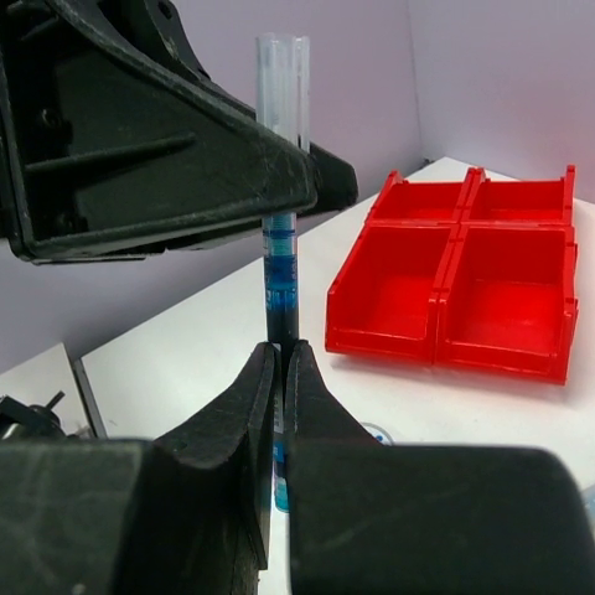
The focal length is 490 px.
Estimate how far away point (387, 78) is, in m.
0.812
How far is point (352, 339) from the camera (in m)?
0.530
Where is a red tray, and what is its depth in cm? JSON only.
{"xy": [456, 275], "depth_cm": 51.4}
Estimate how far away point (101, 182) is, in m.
0.140
